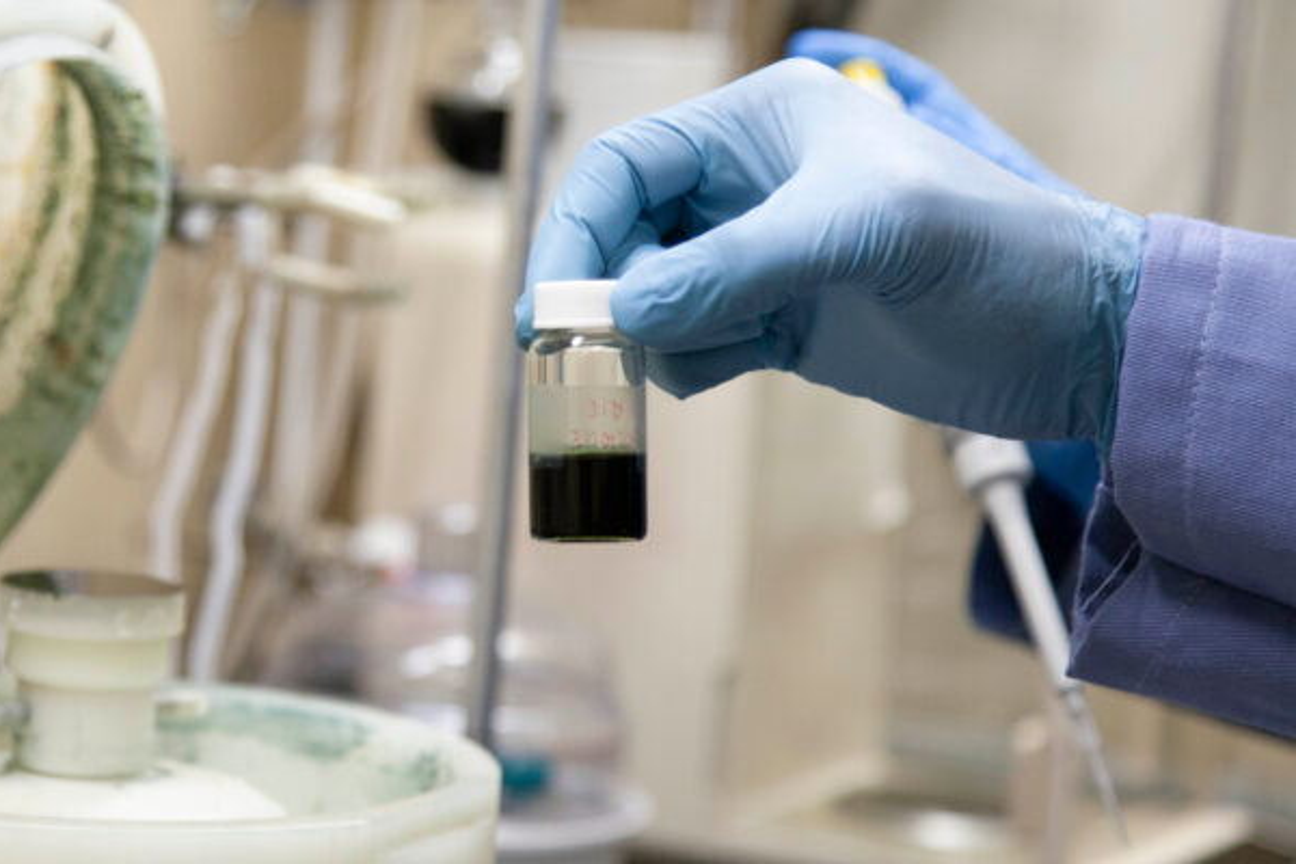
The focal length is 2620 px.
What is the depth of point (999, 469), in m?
0.80
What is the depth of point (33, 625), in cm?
65.8
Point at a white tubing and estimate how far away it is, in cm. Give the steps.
Location: (236, 463)
Edges: (206, 679), (266, 217)
Apparent size = √((266 - 206)² + (679 - 217)²) = 466 px
Actual size ≈ 18.8 cm
Distance = focal length × actual size / apparent size = 2620 × 18.8 / 466 = 105.7 cm
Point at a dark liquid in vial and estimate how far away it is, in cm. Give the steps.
Location: (588, 497)
Edges: (532, 495), (644, 500)
Apparent size = √((644 - 532)² + (500 - 495)²) = 112 px
Actual size ≈ 2.6 cm
Distance = focal length × actual size / apparent size = 2620 × 2.6 / 112 = 60.8 cm
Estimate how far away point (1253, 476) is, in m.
0.65
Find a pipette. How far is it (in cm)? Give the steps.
Location: (1016, 536)
Edges: (860, 57), (1126, 841)
Apparent size = √((1126 - 860)² + (841 - 57)²) = 828 px
Actual size ≈ 25.2 cm
Distance = focal length × actual size / apparent size = 2620 × 25.2 / 828 = 79.7 cm
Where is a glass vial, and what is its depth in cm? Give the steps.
Location: (584, 417)
Edges: (575, 281), (592, 541)
Apparent size = √((592 - 575)² + (541 - 281)²) = 261 px
Actual size ≈ 6.1 cm
Distance = focal length × actual size / apparent size = 2620 × 6.1 / 261 = 61.2 cm
